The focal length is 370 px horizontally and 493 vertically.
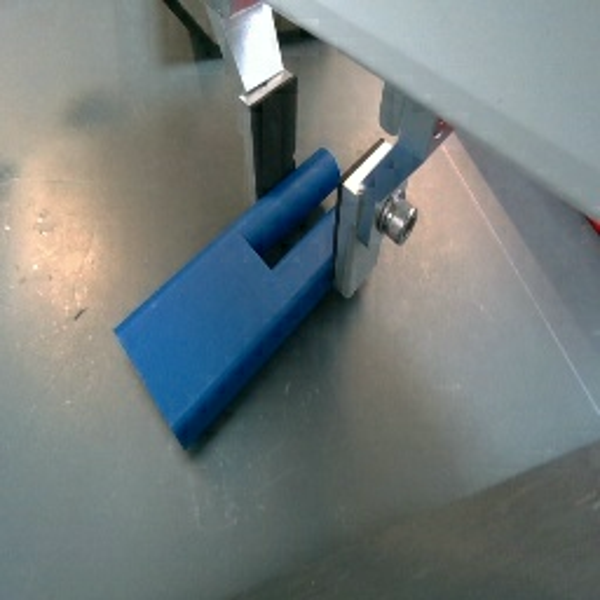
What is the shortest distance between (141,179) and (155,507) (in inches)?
4.44

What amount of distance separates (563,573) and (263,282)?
0.103 m

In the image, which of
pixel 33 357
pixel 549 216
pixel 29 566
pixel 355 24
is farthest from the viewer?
pixel 549 216

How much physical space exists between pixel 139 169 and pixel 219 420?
0.105 m

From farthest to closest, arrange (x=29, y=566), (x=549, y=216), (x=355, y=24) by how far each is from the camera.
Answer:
(x=549, y=216) > (x=29, y=566) > (x=355, y=24)

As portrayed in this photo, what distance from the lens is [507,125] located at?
0.062 m

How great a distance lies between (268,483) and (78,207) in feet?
0.415

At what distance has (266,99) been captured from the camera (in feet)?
0.445

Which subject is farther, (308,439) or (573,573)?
(308,439)

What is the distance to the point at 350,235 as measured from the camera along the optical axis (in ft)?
0.407

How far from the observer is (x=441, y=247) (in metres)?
0.159

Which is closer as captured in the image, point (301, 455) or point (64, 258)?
point (301, 455)

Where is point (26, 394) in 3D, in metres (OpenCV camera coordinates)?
(-0.094, 0.025, 0.128)

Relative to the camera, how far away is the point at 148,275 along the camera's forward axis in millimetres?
150

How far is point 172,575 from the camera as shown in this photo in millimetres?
107

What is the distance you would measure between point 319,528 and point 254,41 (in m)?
0.126

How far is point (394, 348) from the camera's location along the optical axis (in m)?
0.139

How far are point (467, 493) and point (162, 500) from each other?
98 millimetres

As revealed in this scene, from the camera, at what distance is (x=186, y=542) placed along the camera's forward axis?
110 mm

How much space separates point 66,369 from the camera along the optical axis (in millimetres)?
133

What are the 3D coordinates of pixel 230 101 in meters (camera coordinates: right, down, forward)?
(-0.034, -0.081, 0.198)

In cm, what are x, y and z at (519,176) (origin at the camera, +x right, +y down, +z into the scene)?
(11.1, -4.5, 17.8)
